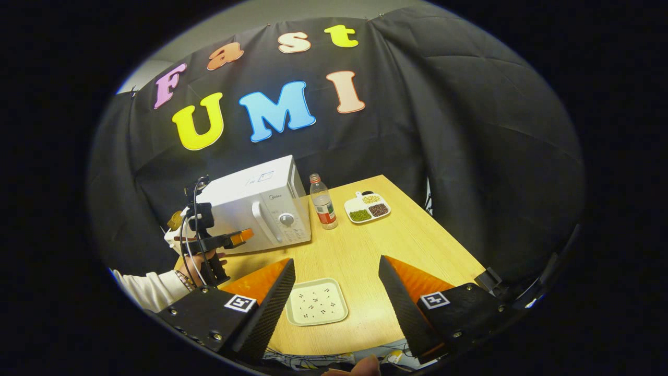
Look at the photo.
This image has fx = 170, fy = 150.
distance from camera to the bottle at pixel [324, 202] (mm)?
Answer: about 520 millimeters
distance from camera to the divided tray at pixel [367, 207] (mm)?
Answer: about 622 millimeters
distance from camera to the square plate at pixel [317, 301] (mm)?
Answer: about 325 millimeters
